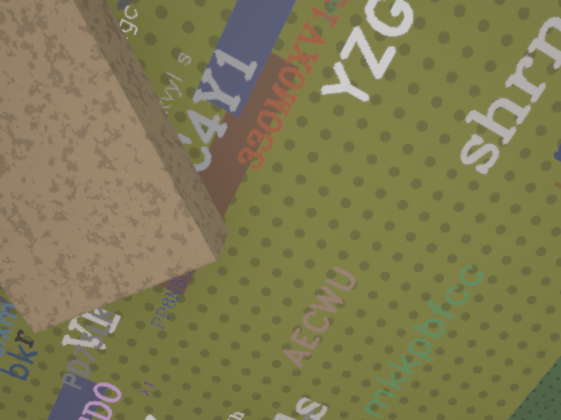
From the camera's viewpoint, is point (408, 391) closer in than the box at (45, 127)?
No

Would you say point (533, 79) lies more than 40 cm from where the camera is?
No

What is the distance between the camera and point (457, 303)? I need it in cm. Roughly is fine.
Approximately 19 cm

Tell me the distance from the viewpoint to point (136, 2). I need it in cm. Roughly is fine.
Approximately 16 cm

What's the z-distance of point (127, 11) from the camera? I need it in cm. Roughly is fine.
Approximately 17 cm

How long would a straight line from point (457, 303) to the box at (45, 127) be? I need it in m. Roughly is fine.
Approximately 0.16 m

